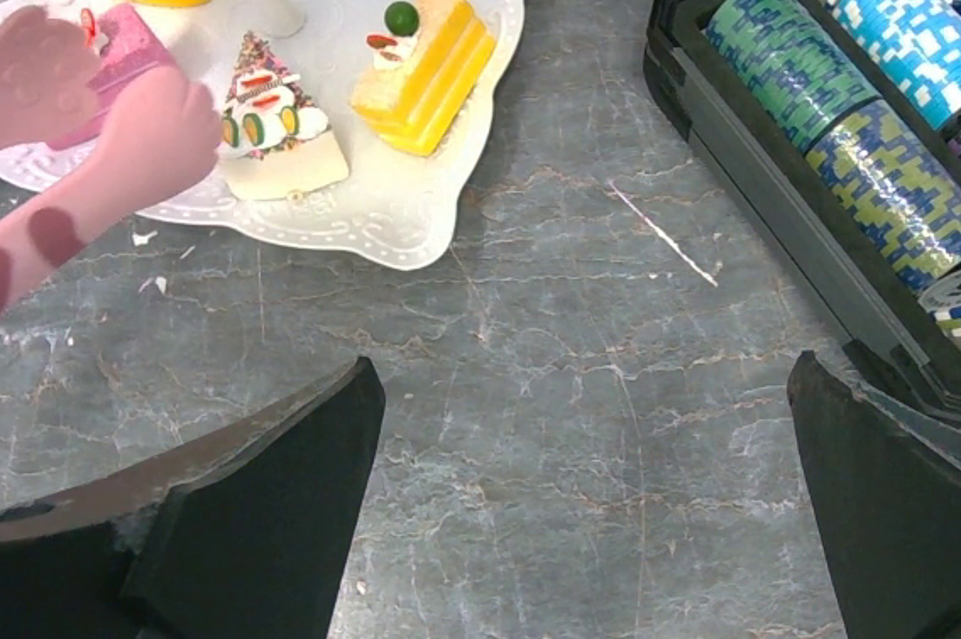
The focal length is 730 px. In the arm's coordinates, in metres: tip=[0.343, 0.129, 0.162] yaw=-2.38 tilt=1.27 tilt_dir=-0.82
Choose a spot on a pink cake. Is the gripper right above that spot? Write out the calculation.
Pink cake: at (134, 53)
Going straight down, the gripper lands at: (584, 477)
Error right in the image ~ -0.196 m
Error up in the image ~ 0.176 m
Image right, in the arm's axes = (cos(yaw), sin(yaw)) = (cos(-2.38), sin(-2.38)) = (-0.724, -0.690)
Image up, in the arm's axes = (-sin(yaw), cos(yaw)) = (0.690, -0.724)
Move = error right * image right + error up * image up = -0.196 * (-0.724, -0.690) + 0.176 * (0.690, -0.724) = (0.263, 0.008) m
New position = tip + move = (0.343, 0.129) + (0.263, 0.008) = (0.606, 0.137) m
Distance to move = sqrt(0.263**2 + 0.008**2) = 0.263 m
Lined up (within 0.02 m)? 0.263 >= 0.02, so no
